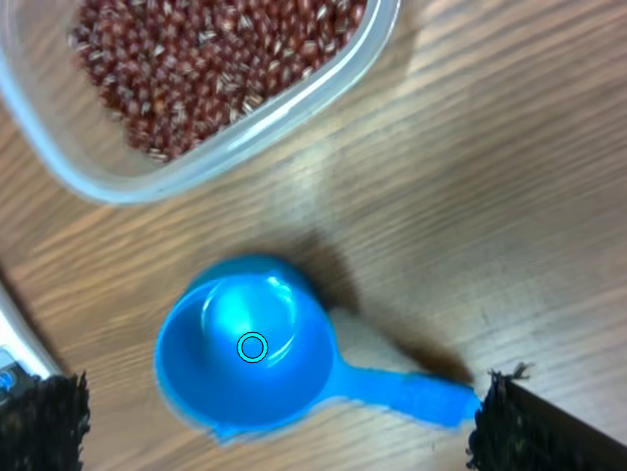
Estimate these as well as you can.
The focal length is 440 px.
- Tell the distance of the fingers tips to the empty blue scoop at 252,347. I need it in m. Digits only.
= 0.166
